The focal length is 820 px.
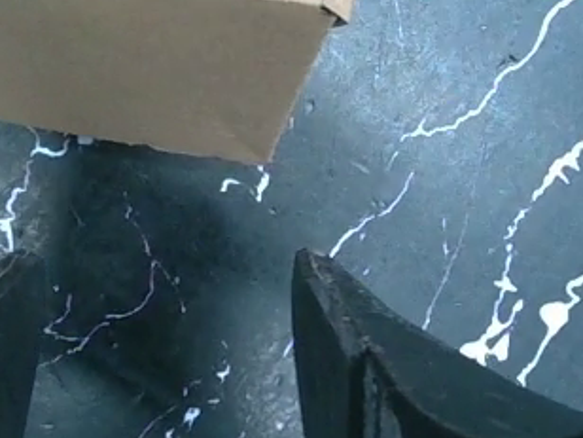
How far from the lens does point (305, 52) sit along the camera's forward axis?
0.140 meters

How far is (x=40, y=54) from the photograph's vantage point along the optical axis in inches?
5.87

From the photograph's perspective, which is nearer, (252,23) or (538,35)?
(252,23)

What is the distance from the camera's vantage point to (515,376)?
0.703 ft

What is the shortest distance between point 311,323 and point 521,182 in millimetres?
102

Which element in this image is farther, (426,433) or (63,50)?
(63,50)

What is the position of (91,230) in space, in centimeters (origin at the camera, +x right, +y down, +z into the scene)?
(-4.8, 0.3, 19.2)

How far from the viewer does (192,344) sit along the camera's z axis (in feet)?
0.658

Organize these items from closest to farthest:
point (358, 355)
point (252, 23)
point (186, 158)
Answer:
1. point (358, 355)
2. point (252, 23)
3. point (186, 158)

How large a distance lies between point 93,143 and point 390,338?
0.109 metres

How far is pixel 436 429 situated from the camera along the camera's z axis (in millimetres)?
68

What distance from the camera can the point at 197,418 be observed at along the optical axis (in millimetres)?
204

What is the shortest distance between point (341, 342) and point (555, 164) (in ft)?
0.407

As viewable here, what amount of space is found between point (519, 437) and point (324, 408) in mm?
45

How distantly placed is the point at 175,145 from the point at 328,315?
0.087 meters

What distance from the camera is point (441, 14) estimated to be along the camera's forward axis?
7.67 inches

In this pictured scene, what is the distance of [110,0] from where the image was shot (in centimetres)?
12.9

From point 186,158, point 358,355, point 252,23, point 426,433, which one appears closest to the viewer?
point 426,433

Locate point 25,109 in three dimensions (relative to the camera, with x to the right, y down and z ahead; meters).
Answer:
(-0.059, -0.024, 0.174)

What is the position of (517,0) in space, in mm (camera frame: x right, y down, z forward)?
(53, -51, 197)

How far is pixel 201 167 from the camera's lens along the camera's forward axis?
7.61 inches

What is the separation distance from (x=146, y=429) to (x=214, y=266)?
0.044m

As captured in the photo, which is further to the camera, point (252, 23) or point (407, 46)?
point (407, 46)
